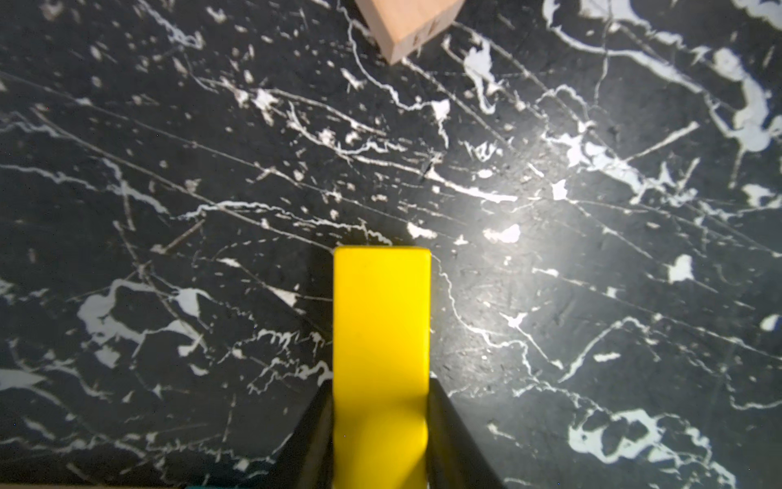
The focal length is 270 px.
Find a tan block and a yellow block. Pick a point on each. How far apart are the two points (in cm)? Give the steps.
Tan block: at (405, 23), depth ≈ 7.5 cm
Yellow block: at (381, 276), depth ≈ 7.7 cm
Difference in the image plane ≈ 6.6 cm
Depth difference = 7.7 − 7.5 = 0.2 cm
Distance = √(difference in the image plane² + depth difference²) = √(6.6² + 0.2²) = 6.6 cm
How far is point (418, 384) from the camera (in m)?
0.079
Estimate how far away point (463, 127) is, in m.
0.094
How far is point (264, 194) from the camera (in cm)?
9.2
